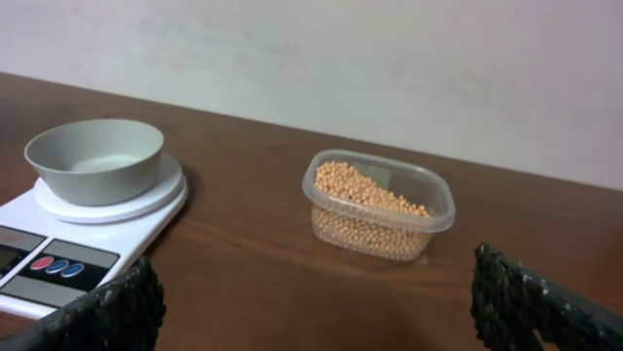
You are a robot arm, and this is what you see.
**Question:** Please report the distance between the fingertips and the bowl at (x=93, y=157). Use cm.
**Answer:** 36.7 cm.

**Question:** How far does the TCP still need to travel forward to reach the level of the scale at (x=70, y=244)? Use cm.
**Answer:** 15.6 cm.

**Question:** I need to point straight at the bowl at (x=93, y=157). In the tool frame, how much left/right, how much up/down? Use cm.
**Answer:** 24.9 cm to the left / 6.1 cm down.

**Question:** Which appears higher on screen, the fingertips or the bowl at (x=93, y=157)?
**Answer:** The bowl at (x=93, y=157).

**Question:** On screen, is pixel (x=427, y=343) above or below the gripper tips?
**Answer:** Below.

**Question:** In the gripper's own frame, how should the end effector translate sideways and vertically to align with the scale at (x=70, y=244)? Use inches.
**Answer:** 8.5 in to the left / 4.1 in down.

